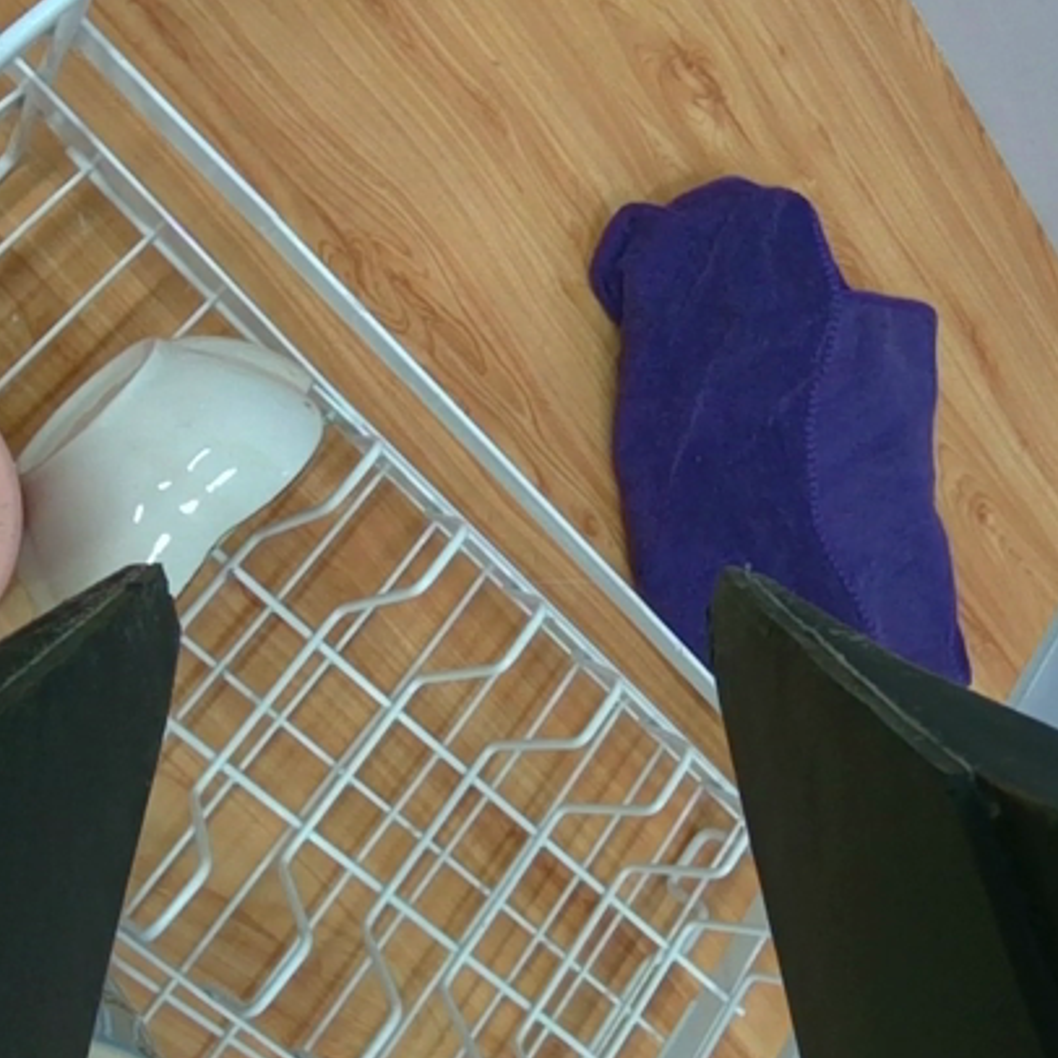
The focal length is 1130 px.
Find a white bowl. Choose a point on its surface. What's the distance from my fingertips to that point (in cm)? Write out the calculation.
Where the fingertips would meet: pixel (445, 591), depth ≈ 14.9 cm
White bowl: pixel (168, 452), depth ≈ 26.5 cm
Ahead = object depth − fingertip depth = 26.5 − 14.9 = 11.6 cm
Right of the fingertips ≈ -6.6 cm
Down from the fingertips ≈ -1.9 cm
Straight-line distance = √(ahead² + right² + down²) = √(11.6² + (-6.6)² + (-1.9)²) = 13.5 cm
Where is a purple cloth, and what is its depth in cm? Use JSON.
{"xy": [775, 363], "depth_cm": 49.6}
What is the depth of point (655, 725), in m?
0.42
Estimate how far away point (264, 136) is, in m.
0.41
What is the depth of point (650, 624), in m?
0.35
